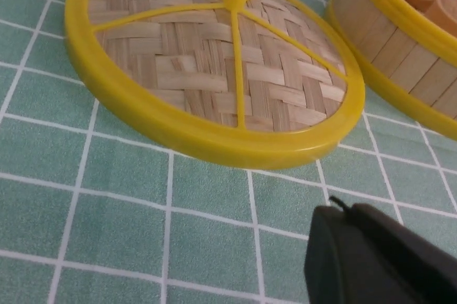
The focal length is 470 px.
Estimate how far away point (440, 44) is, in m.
0.326
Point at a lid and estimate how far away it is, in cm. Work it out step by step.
Location: (213, 63)
Edges: (65, 6), (359, 117)
Span in the image = √((359 − 65)² + (117 − 6)²) = 314 px
Actual span ≈ 20.6 cm
Depth = focal length × actual span ÷ span in the image = 470 × 20.6 ÷ 314 = 30.8 cm
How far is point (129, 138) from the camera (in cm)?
26.7
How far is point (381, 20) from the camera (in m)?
0.354
